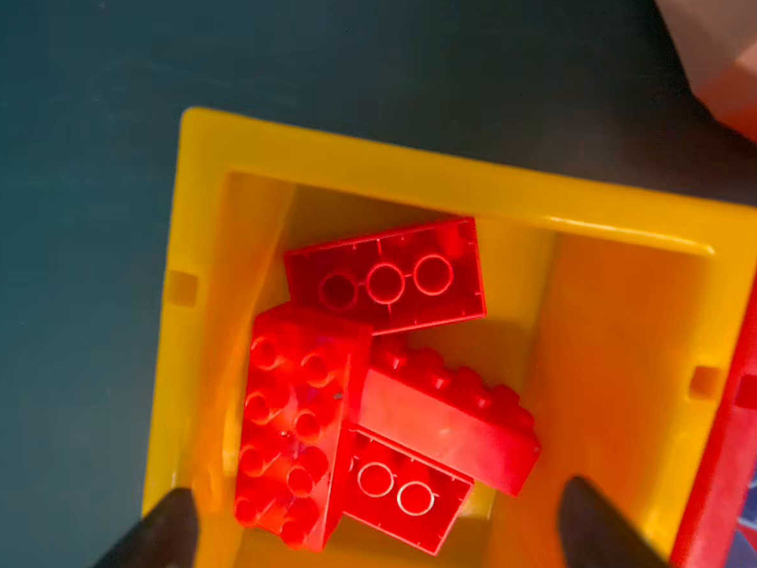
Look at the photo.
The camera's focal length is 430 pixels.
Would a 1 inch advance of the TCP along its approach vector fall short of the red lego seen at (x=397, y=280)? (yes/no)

yes

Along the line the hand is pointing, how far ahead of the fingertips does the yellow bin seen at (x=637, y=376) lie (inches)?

0.8

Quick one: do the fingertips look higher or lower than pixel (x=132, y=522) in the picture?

higher

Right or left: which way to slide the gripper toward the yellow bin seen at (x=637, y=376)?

right

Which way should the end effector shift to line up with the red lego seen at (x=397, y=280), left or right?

right

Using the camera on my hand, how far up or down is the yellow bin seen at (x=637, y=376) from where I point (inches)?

0.5 up

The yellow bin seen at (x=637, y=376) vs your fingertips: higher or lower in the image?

higher

